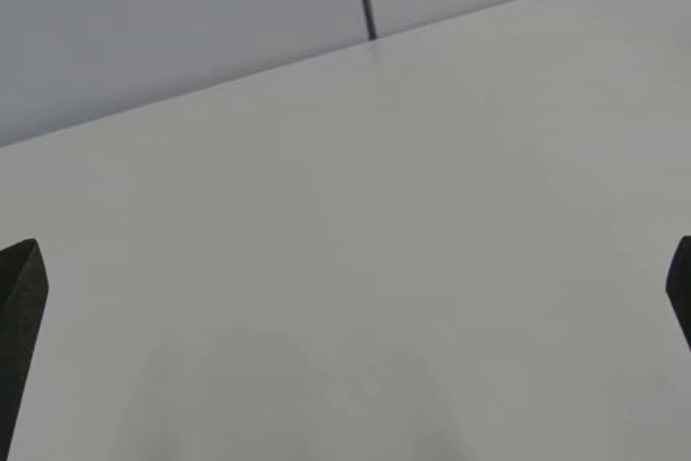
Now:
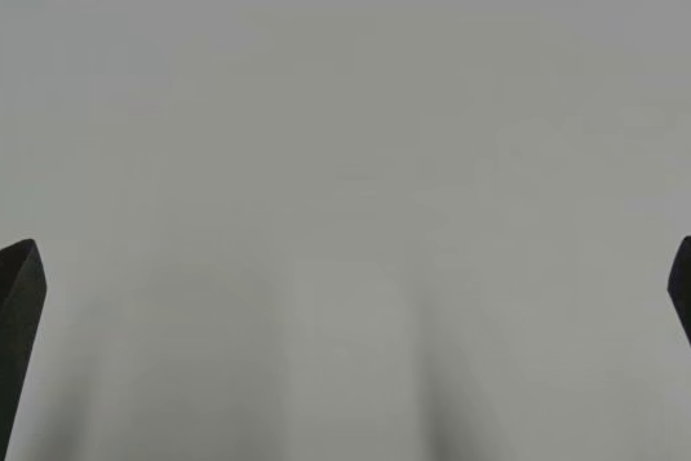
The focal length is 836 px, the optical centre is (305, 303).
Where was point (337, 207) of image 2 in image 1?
[307, 412]
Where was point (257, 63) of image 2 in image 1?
[208, 273]
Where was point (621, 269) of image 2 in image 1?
[573, 403]
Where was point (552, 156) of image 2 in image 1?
[489, 297]
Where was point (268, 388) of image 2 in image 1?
out of view
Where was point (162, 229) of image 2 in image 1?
out of view
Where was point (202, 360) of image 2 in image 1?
out of view
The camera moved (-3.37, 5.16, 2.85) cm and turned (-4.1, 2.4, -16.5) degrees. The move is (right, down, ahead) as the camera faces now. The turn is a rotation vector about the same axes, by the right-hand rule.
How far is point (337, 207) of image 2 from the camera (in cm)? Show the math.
In image 1: (307, 412)
Lens distortion: small
Corrected for the turn = (307, 412) rotated by (4.1, -2.4, 16.5) degrees = (250, 344)
Parallax in y = 344 - 207 = 137 px
Pixels from centre = 344 - 303 = 41 px
Depth = (focal length * move down - pixels from centre * move ahead) / parallax = (836 * 5.16 - 41 * 2.85) / 137 = (4313.76 - 116.85) / 137 = 4196.91 / 137 = 30.6 cm
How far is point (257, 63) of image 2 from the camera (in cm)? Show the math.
In image 1: (208, 273)
Lens distortion: small
Corrected for the turn = (208, 273) rotated by (4.1, -2.4, 16.5) degrees = (193, 182)
Parallax in y = 182 - 63 = 119 px
Pixels from centre = 182 - 303 = -121 px
Depth = (focal length * move down - pixels from centre * move ahead) / parallax = (836 * 5.16 - (-121) * 2.85) / 119 = (4313.76 - (-344.85)) / 119 = 4658.61 / 119 = 39.1 cm
